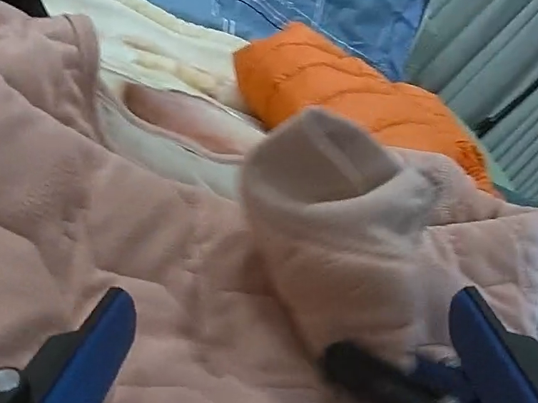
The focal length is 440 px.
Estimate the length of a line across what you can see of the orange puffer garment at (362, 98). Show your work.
Actual span ≈ 29.5 cm
Edges: (235, 61), (464, 128)
Apparent span = √((464 − 235)² + (128 − 61)²) = 239 px
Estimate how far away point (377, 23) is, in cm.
117.3
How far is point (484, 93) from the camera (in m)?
1.395
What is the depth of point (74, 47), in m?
0.185
